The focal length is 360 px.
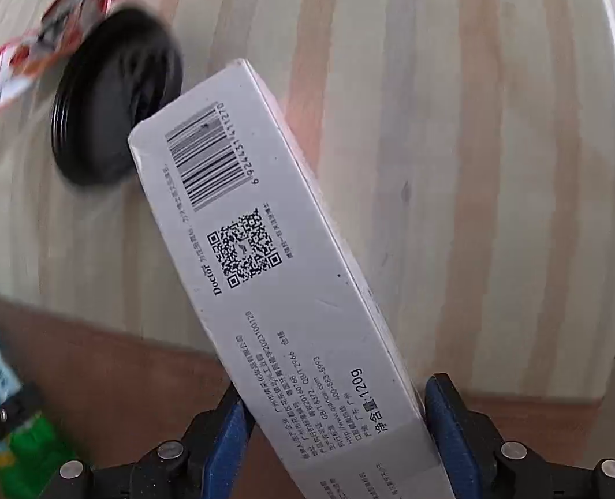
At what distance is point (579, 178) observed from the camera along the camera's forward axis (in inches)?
5.24

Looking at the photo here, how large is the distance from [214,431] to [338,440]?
1.58 inches

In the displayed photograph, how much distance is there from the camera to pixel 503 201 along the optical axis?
0.143 m

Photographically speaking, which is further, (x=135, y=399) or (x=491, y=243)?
(x=135, y=399)

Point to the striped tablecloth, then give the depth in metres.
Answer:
[487,128], 0.143 metres

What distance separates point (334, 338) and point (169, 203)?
0.217ft

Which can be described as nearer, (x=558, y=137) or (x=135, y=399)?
(x=558, y=137)

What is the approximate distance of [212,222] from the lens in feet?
0.347

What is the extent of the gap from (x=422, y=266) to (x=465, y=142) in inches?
2.40

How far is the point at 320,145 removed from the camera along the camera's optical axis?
6.50 inches

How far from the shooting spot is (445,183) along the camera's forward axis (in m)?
0.149

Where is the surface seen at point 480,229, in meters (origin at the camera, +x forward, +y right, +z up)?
(0.146, 0.077, 0.010)

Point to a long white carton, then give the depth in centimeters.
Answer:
[280, 277], 10.3 centimeters

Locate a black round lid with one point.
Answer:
(112,93)

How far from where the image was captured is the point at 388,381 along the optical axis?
0.098 metres

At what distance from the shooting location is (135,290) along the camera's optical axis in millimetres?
190

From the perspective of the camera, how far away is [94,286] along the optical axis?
0.200 meters

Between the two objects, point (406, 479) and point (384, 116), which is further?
point (384, 116)

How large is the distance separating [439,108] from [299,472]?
16.1cm

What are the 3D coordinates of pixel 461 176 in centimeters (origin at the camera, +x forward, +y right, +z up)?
(14.7, 6.8, 3.4)
